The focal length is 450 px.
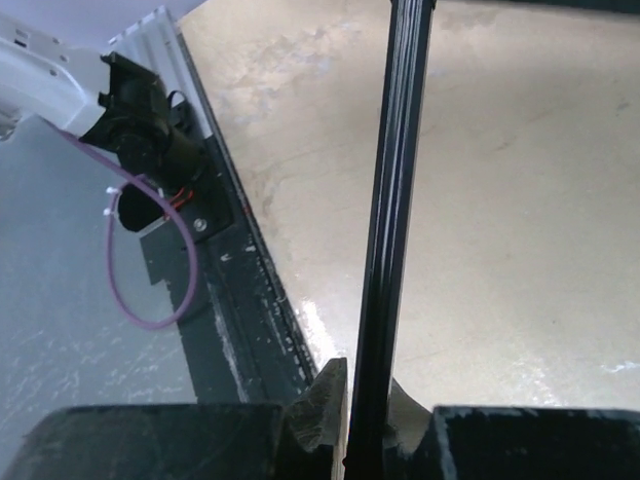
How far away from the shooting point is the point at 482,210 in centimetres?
40.7

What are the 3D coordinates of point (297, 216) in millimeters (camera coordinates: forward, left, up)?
(483, 23, 25)

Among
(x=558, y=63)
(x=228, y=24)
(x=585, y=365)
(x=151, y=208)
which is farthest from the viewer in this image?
(x=228, y=24)

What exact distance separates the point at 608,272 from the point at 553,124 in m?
0.151

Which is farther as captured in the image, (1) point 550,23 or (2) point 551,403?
(1) point 550,23

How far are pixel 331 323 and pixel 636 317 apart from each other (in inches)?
10.25

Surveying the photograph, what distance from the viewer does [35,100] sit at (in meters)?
0.391

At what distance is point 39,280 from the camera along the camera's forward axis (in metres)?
0.585

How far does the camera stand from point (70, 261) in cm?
57.5

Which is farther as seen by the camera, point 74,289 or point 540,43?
point 74,289

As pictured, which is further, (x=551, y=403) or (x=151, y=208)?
(x=151, y=208)

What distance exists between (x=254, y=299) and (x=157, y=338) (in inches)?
4.54

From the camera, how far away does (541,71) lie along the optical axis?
1.411 feet

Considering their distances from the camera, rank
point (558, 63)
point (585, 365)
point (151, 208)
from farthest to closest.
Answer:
point (151, 208) > point (558, 63) > point (585, 365)

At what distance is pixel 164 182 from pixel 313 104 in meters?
0.190

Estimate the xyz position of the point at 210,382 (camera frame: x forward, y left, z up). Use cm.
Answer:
(44.6, 10.6, -14.0)

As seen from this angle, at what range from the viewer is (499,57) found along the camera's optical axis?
0.453m

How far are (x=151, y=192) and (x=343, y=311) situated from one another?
0.270m

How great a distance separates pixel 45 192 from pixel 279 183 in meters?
0.350

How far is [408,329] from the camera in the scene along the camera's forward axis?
397 mm

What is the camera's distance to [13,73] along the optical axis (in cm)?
37.4

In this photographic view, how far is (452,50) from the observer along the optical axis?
0.478 m

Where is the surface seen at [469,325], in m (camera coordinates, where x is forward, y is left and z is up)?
(0.377, -0.131, -0.074)
